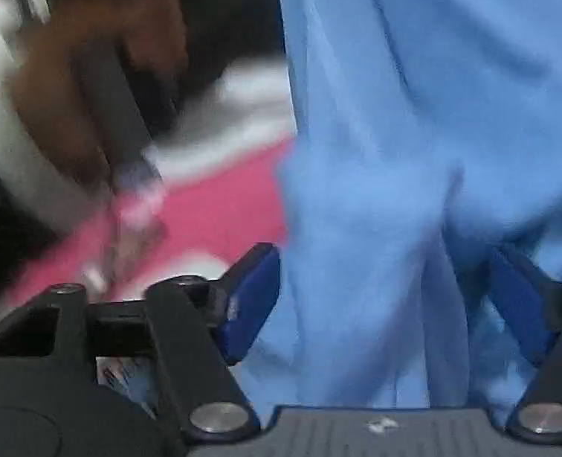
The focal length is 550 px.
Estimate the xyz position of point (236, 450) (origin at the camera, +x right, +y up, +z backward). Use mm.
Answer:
(-6, -25, -59)

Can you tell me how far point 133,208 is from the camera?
0.650 m

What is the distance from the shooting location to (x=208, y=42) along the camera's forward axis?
1.926 feet

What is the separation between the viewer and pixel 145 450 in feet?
0.190

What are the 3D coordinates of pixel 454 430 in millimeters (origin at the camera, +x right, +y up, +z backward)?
(19, -24, -58)

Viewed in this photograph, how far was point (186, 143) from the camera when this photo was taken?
633 mm

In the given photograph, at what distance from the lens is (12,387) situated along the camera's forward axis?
0.066 meters

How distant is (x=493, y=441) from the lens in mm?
56

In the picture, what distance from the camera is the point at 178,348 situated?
0.260 ft

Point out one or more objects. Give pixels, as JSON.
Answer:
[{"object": "light blue garment", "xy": [485, 36]}]

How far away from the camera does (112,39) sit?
0.224 m
